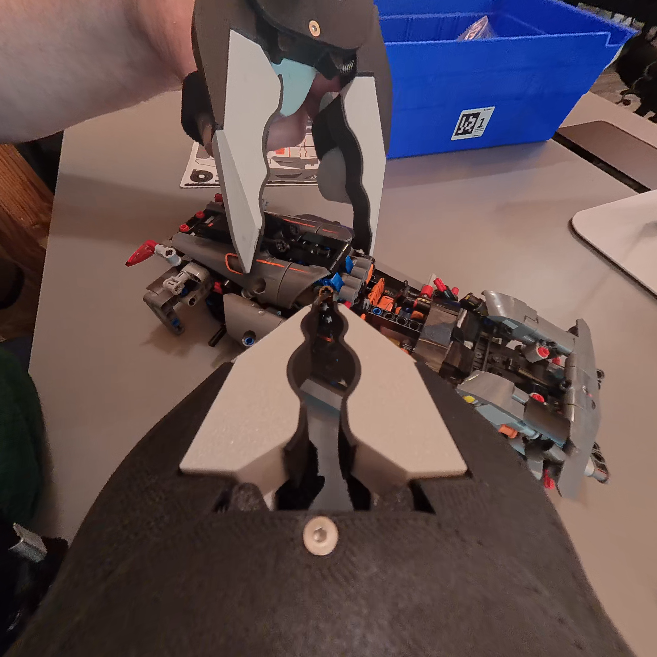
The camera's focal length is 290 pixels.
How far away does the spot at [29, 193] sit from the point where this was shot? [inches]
About 18.2 in from the camera.
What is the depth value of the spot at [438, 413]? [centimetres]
Approximately 7.7 cm.
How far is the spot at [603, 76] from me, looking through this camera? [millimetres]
That's 2458 mm.
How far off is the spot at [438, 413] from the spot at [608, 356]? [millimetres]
My estimate is 218 mm.
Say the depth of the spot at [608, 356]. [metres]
The camera is 0.211 m from the spot at [608, 356].
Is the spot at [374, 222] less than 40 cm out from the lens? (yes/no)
Yes.
